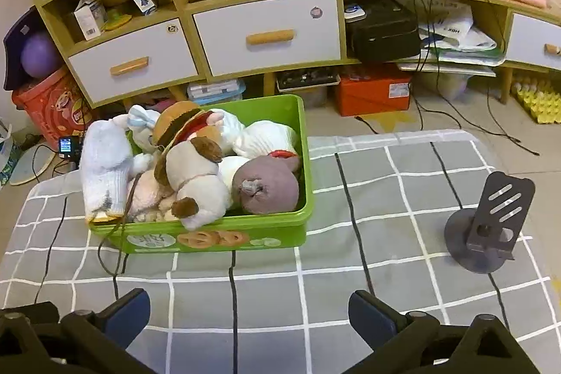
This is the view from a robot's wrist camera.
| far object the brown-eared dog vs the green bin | The green bin. |
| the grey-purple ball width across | 6.3 cm. |
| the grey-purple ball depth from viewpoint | 28.1 cm. |
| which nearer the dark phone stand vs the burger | The dark phone stand. |
